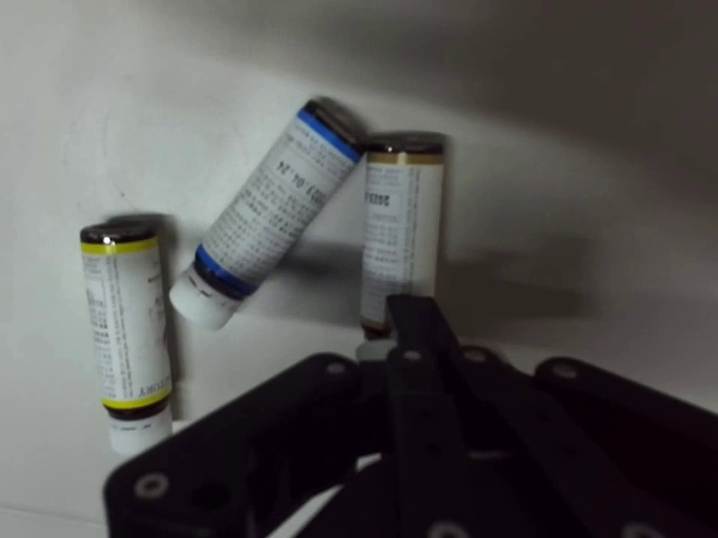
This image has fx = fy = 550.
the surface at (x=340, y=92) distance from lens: 18 cm
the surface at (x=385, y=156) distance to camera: 16 cm
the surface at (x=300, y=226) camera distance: 17 cm
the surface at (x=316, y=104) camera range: 17 cm
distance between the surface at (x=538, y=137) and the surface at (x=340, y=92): 7 cm
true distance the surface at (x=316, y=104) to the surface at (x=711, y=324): 16 cm
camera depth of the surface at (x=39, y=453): 20 cm
